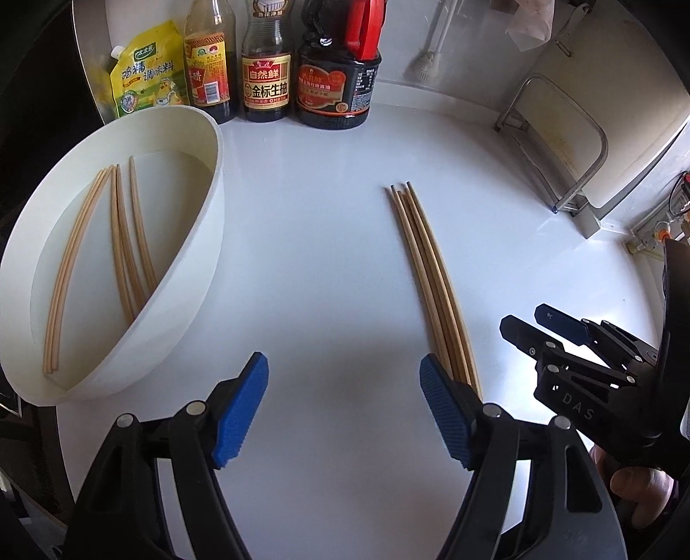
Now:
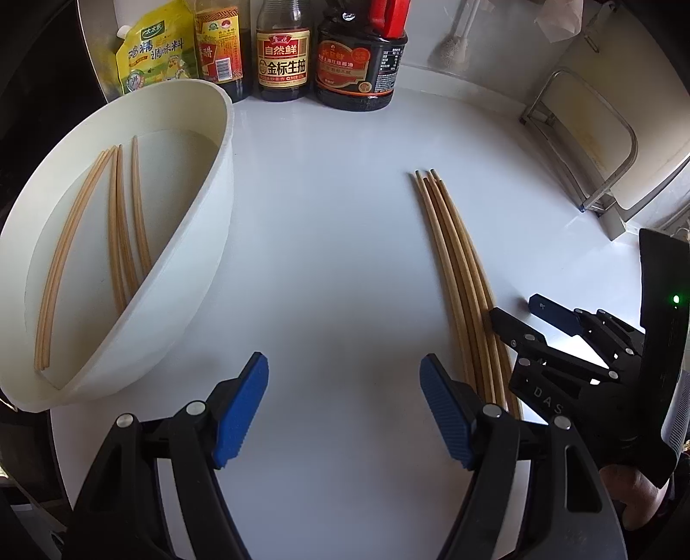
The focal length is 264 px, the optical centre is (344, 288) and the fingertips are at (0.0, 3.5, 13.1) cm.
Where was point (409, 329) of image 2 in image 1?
[390, 334]
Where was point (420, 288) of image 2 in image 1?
[398, 297]
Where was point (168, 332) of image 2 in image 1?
[172, 334]
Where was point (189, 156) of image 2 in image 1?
[183, 176]
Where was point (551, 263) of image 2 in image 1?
[524, 268]
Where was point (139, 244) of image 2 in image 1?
[143, 258]
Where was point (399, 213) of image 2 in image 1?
[376, 225]
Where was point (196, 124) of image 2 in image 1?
[188, 146]
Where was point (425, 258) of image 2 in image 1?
[403, 268]
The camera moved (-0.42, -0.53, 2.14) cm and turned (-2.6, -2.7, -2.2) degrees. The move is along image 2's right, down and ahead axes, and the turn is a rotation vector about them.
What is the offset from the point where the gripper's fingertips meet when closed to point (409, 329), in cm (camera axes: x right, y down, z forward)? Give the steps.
In image 1: (390, 334)
Lens distortion: too large to triangulate
Depth by eye ~ 17.1 cm
Right of the camera = (x - centre x) * depth / focal length = (409 - 344) * 17.1 / 264 = 4.2 cm
Down from the camera = (y - centre y) * depth / focal length = (329 - 288) * 17.1 / 264 = 2.7 cm
From the fingertips = (right, down, depth) - fingertips = (4.2, 2.7, 17.1) - (0.0, 3.5, 13.1) = (4.2, -0.8, 4.0) cm
Would the fingertips close on that exact spot? no
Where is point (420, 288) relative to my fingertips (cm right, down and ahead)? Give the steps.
In image 1: (398, 297)
Lens distortion: too large to triangulate
Depth by eye ~ 18.3 cm
Right of the camera = (x - centre x) * depth / focal length = (420 - 344) * 18.3 / 264 = 5.3 cm
Down from the camera = (y - centre y) * depth / focal length = (288 - 288) * 18.3 / 264 = 0.0 cm
From the fingertips = (right, down, depth) - fingertips = (5.3, 0.0, 18.3) - (0.0, 3.5, 13.1) = (5.3, -3.5, 5.2) cm
Would the fingertips close on that exact spot? no
